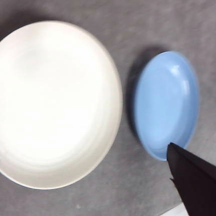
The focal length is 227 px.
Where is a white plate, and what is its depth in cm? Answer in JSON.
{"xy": [47, 103], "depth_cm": 29.5}
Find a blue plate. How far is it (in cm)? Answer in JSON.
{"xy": [166, 103], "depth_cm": 44.2}
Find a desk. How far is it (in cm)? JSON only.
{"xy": [180, 10], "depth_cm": 47.9}
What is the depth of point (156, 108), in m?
0.422
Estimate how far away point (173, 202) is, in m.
0.488
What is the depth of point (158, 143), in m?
0.428
